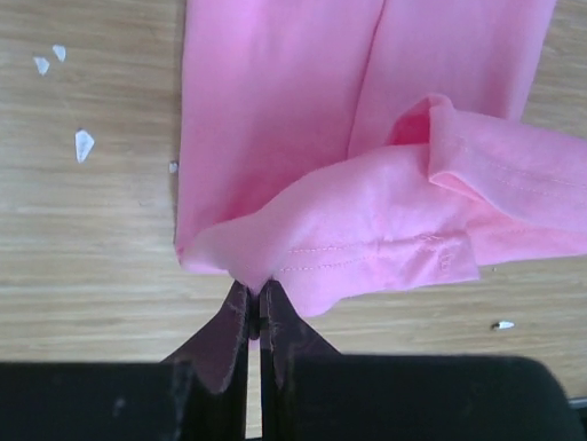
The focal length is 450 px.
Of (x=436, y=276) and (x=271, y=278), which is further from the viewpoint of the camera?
(x=436, y=276)

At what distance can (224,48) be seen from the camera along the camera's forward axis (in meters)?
0.22

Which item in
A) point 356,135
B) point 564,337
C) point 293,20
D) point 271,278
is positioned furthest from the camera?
point 564,337

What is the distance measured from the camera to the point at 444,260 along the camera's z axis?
0.623ft

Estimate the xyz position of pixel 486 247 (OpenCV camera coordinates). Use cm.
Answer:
(8.7, 1.3, 20.8)

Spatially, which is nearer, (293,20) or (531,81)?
(293,20)

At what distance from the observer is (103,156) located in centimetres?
23.0

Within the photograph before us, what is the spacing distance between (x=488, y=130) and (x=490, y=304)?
0.714 ft

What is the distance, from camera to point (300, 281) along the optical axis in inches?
6.38

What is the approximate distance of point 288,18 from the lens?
0.23 metres

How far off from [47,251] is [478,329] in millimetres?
323

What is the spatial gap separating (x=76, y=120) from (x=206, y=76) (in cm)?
6.9

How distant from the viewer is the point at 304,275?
164 millimetres

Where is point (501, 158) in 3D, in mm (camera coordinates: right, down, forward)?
(85, -25, 188)

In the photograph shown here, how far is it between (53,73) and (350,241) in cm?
16.1

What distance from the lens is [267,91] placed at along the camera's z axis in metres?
0.24

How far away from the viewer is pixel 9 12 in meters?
0.20

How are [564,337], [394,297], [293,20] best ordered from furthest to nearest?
[564,337] → [394,297] → [293,20]

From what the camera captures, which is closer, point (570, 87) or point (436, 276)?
point (436, 276)

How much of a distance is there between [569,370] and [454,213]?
1.121 ft

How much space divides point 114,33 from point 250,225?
12.4cm

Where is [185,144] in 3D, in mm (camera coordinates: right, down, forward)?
(-57, -40, 236)

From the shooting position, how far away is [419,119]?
203 mm
